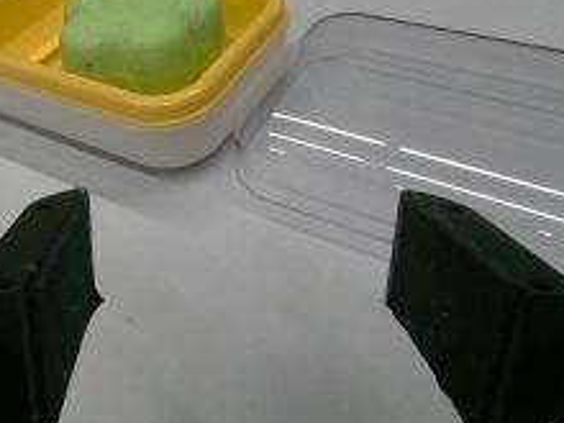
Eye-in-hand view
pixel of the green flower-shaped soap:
(142,29)
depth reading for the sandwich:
No sandwich visible
